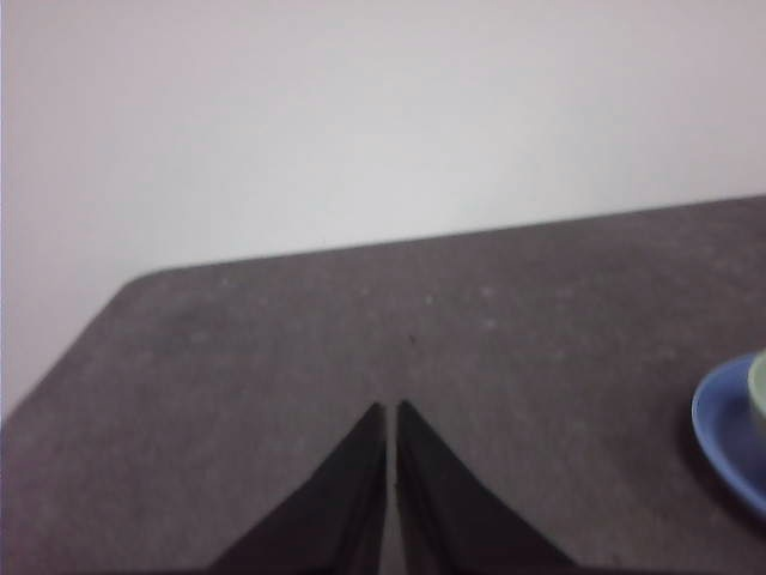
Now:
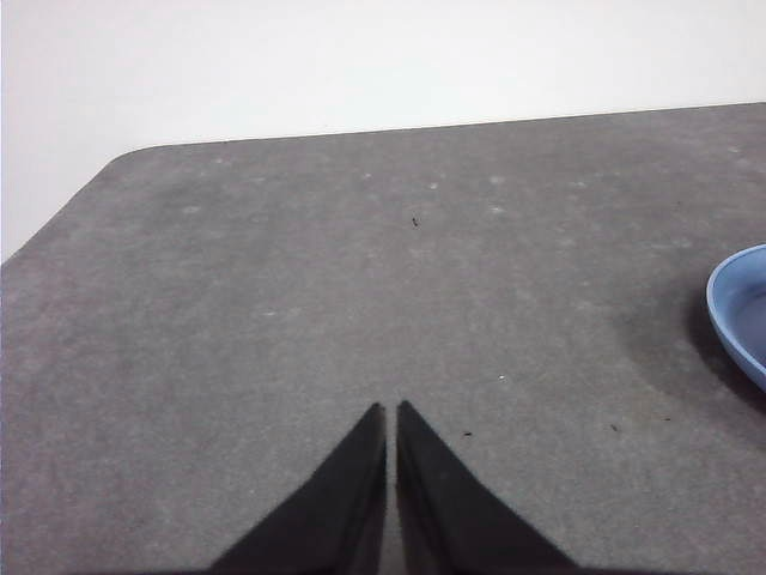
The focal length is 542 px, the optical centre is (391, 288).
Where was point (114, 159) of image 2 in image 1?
[124, 285]
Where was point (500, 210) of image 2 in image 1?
[493, 324]
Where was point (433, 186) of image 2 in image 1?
[429, 300]
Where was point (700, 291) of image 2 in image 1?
[686, 405]
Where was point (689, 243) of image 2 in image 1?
[675, 353]
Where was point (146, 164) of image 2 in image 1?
[156, 288]
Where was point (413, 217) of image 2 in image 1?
[411, 335]
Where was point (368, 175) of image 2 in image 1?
[366, 291]
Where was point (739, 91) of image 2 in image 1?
[710, 191]
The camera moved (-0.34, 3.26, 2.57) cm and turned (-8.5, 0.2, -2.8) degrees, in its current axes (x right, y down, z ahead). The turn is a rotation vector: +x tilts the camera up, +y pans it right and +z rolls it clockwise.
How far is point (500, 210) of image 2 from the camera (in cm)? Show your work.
Same point in image 1: (493, 324)
Lens distortion: small
Without the rotation = (493, 324) rotated by (8.5, -0.2, 2.8) degrees = (491, 248)
Shift in y = 248 - 210 = 38 px
Pixels from centre = 248 - 288 = -40 px
Depth = (focal length * move down - pixels from centre * move ahead) / shift = (542 * 3.26 - (-40) * 2.57) / 38 = (1766.92 - (-102.8)) / 38 = 1869.72 / 38 = 49.2 cm
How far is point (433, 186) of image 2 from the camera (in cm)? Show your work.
Same point in image 1: (429, 300)
Lens distortion: small
Without the rotation = (429, 300) rotated by (8.5, -0.2, 2.8) degrees = (429, 221)
Shift in y = 221 - 186 = 35 px
Pixels from centre = 221 - 288 = -67 px
Depth = (focal length * move down - pixels from centre * move ahead) / shift = (542 * 3.26 - (-67) * 2.57) / 35 = (1766.92 - (-172.19)) / 35 = 1939.11 / 35 = 55.4 cm
